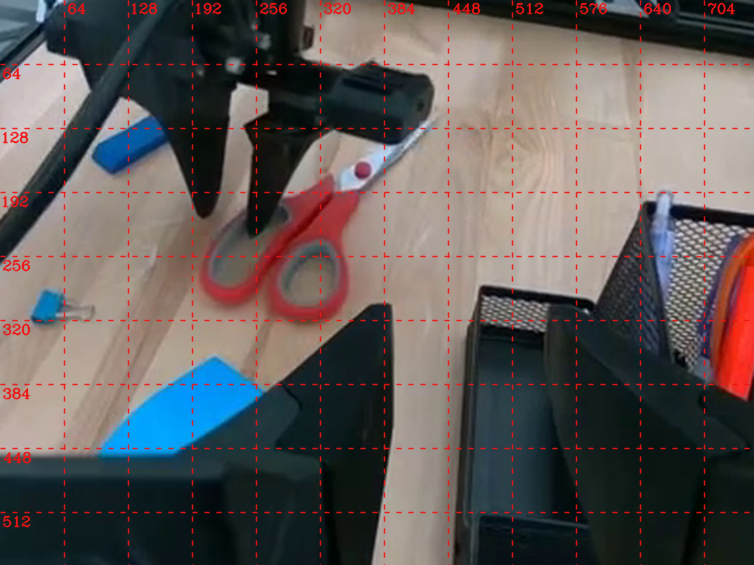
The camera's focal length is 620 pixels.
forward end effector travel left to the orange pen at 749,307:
0.092 m
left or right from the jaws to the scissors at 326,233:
Left
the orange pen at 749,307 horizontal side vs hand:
Right
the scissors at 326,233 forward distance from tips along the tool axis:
0.213 m
